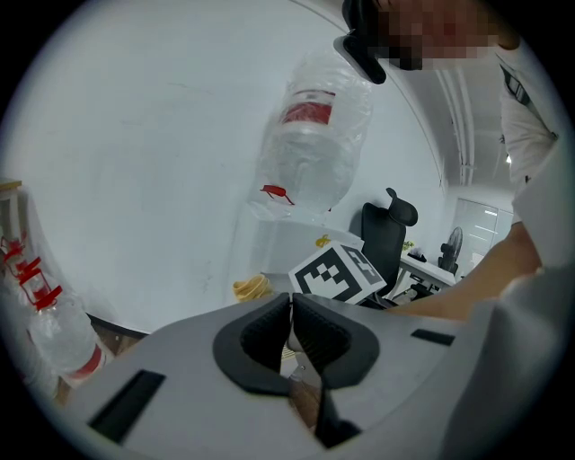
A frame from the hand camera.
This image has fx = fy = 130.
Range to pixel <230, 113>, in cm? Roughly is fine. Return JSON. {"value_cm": 33}
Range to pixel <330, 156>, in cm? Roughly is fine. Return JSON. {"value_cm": 25}
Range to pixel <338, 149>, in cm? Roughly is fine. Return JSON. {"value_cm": 25}
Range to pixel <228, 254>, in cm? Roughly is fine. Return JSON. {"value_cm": 45}
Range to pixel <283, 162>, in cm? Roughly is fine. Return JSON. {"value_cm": 26}
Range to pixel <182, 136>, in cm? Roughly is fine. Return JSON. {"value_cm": 30}
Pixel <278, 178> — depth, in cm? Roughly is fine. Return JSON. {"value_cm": 27}
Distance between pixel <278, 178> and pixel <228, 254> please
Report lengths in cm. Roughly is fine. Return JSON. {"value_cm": 33}
